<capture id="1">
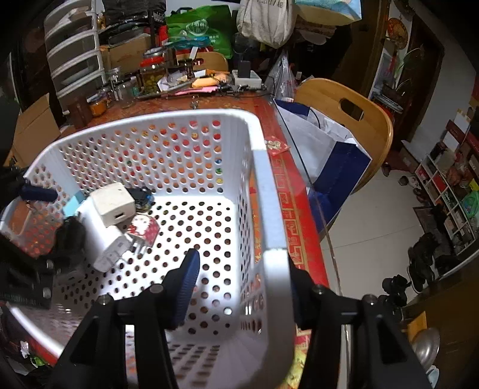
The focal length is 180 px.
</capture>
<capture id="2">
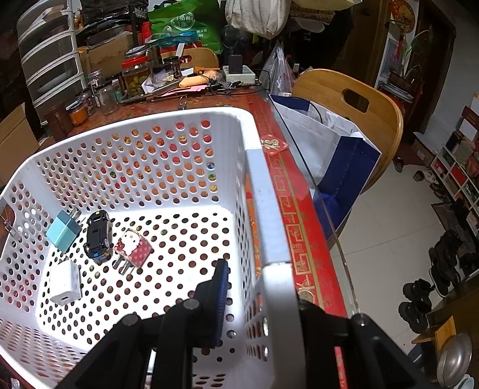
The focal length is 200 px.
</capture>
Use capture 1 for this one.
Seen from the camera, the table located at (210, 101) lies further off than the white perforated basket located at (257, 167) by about 0.366 m.
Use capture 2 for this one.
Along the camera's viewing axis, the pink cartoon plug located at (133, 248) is 0.170 m out.
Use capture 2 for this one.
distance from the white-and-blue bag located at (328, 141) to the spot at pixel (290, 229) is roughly 0.298 m
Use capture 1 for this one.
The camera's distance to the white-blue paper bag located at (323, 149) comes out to 0.425 m.
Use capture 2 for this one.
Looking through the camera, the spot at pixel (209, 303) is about 0.080 m away.
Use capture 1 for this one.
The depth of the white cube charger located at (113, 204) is 0.172 m.
